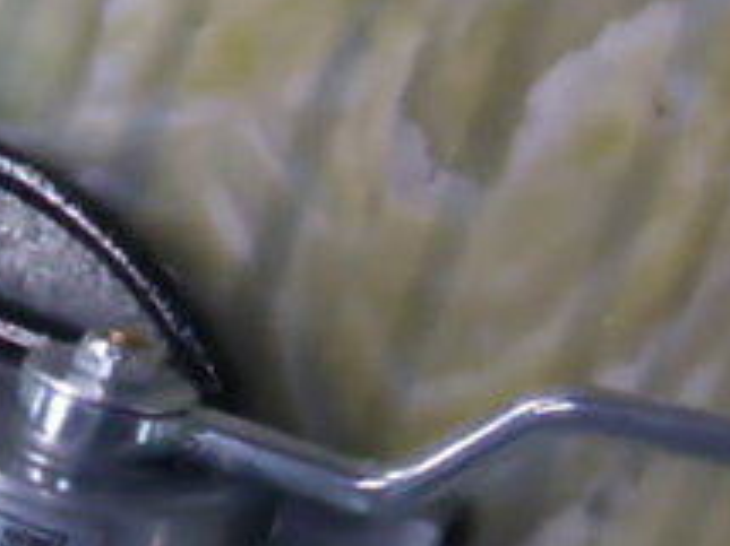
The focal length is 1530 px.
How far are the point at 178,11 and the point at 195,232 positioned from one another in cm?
5.4

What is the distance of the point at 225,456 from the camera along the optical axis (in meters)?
0.341

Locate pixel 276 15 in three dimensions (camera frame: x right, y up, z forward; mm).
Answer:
(-21, 63, 386)

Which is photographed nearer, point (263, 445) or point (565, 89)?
point (263, 445)

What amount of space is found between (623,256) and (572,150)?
2.9 cm

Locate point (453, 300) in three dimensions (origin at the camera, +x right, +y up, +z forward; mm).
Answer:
(21, -7, 380)

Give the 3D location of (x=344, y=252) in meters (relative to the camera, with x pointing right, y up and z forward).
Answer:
(-0.005, 0.005, 0.386)

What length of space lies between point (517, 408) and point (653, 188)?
2.74 inches

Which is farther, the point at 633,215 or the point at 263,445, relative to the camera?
the point at 633,215

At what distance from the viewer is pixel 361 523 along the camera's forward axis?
0.354 m

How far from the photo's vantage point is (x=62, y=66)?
1.309ft

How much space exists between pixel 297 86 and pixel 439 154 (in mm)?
39

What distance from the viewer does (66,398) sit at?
0.328 meters

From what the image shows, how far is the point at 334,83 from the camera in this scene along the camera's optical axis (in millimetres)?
384

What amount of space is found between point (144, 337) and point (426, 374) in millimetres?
75

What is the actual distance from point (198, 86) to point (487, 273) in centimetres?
8.5

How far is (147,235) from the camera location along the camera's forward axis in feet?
1.301

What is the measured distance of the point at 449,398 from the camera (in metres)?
0.382

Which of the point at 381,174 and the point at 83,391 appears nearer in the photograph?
the point at 83,391

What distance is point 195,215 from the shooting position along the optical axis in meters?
0.394

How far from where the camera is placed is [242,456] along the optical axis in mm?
341
